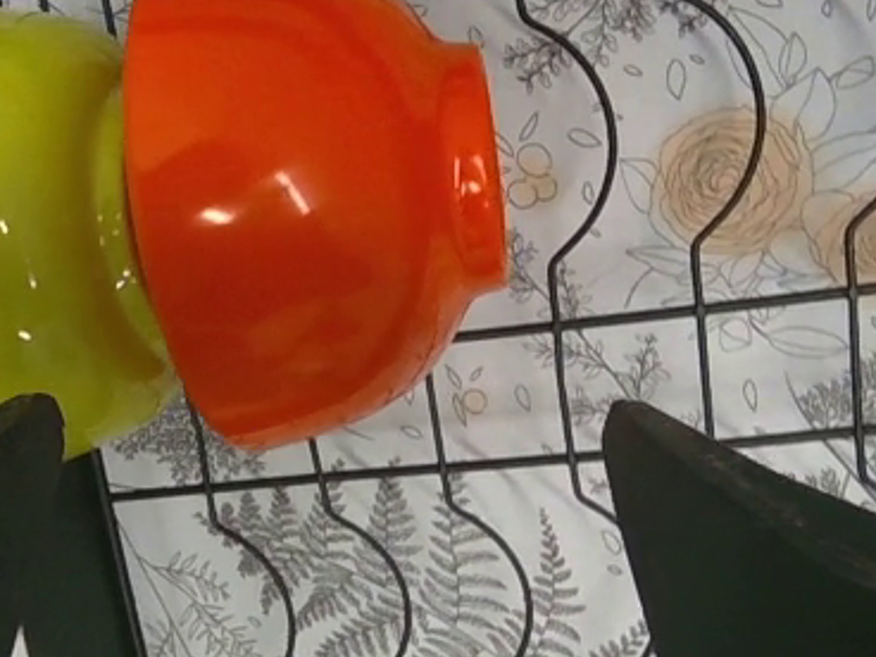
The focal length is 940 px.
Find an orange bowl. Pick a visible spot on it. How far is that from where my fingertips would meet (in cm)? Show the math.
Where the fingertips would meet: at (329, 424), depth ~ 14.9 cm
Orange bowl: at (313, 170), depth ~ 16.3 cm
Forward = object depth - fingertip depth = 16.3 - 14.9 = 1.4 cm
Right of the fingertips ~ -0.3 cm
Down from the fingertips ~ -4.2 cm
Distance = sqrt(forward**2 + right**2 + down**2) = sqrt(1.4**2 + (-0.3)**2 + (-4.2)**2) = 4.4 cm
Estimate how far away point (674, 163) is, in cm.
24.9
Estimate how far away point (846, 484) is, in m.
0.259
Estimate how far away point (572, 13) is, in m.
0.246
